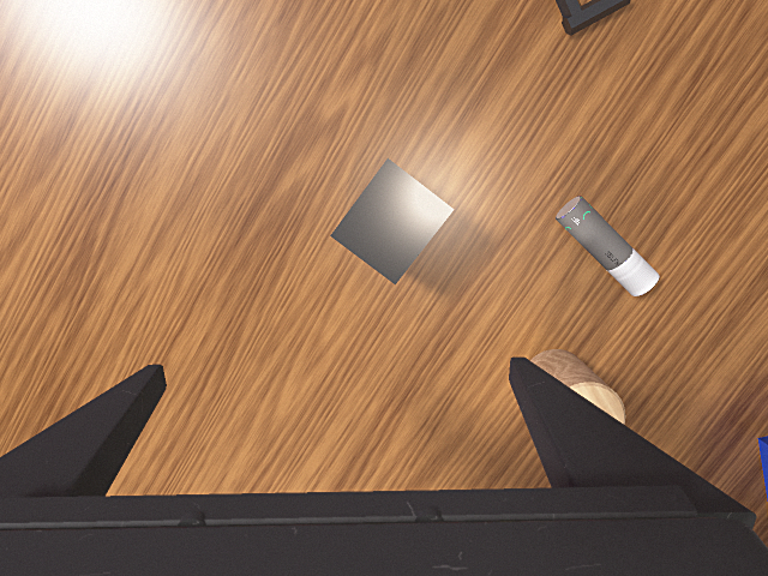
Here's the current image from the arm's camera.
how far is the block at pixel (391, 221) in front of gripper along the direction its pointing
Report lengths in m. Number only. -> 0.083
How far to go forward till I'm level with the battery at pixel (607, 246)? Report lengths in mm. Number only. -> 107
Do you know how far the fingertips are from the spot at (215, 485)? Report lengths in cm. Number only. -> 17.8
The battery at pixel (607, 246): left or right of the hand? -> right
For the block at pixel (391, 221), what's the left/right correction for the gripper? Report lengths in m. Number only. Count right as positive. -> 0.016
